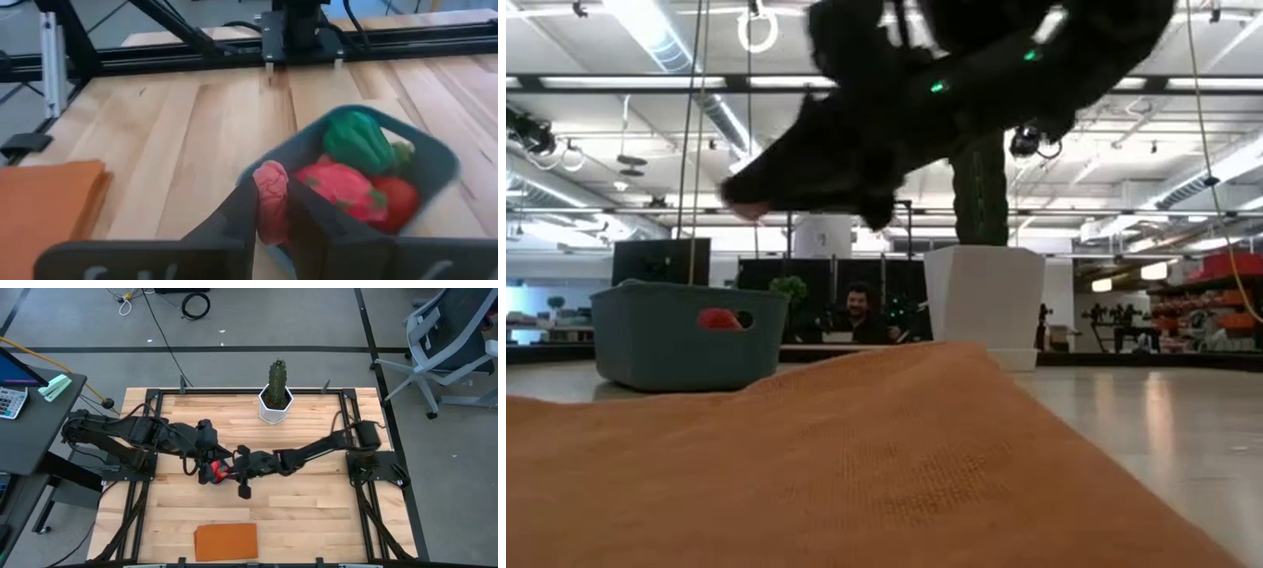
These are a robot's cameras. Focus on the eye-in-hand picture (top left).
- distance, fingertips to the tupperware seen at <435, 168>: 6.3 in.
